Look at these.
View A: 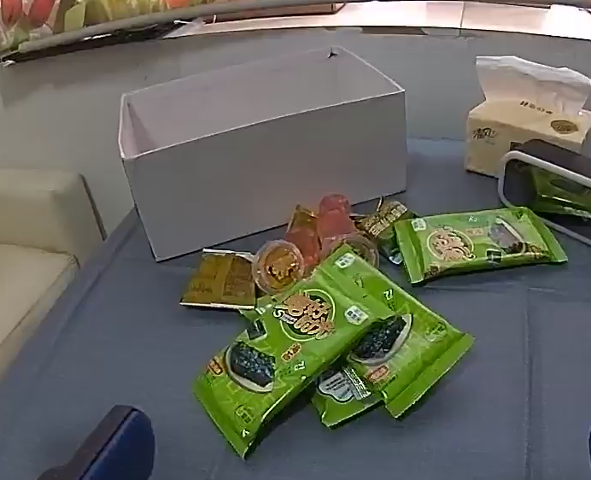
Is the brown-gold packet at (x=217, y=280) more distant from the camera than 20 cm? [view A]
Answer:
yes
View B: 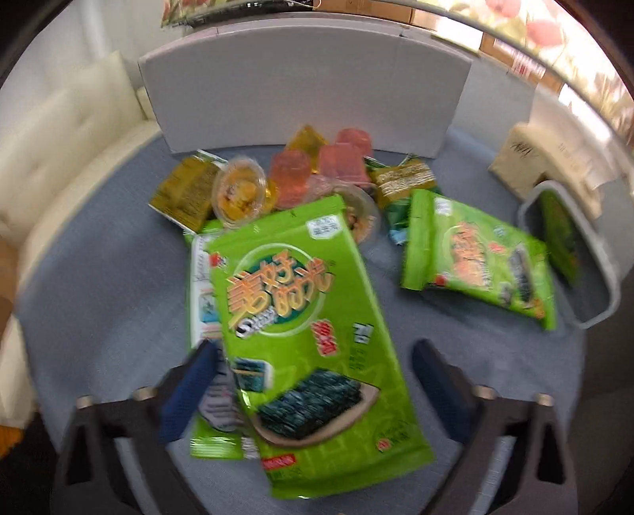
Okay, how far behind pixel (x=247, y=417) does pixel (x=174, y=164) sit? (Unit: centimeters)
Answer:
about 10.6 cm
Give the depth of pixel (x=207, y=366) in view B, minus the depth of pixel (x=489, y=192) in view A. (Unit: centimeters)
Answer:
-46.4 cm
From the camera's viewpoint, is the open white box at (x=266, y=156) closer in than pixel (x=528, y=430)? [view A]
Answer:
no
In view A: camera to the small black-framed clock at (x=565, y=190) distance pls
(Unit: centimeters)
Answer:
about 45.5 cm
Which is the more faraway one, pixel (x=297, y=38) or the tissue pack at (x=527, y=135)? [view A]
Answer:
pixel (x=297, y=38)
